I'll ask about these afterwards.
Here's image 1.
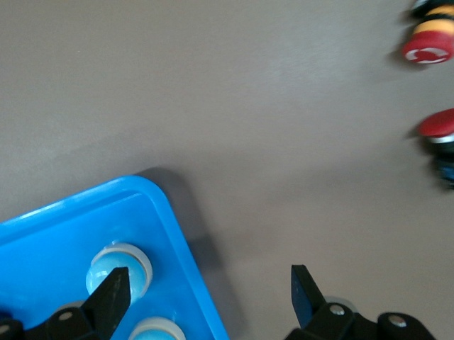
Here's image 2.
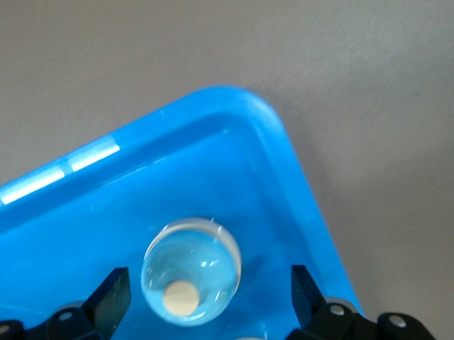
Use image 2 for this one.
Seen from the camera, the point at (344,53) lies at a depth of 169 millimetres.
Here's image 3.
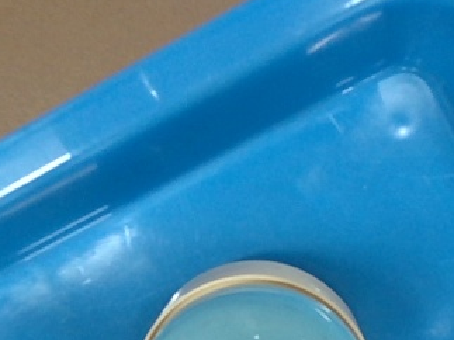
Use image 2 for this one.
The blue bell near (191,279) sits 158 millimetres from the camera.
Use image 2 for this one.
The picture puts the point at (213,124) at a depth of 162 millimetres.
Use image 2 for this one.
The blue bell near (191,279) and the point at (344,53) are 165 millimetres apart.
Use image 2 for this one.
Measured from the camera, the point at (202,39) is 173 millimetres away.
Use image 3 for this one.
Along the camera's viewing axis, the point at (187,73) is 122 millimetres out.
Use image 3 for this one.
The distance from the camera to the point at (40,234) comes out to 156 millimetres.
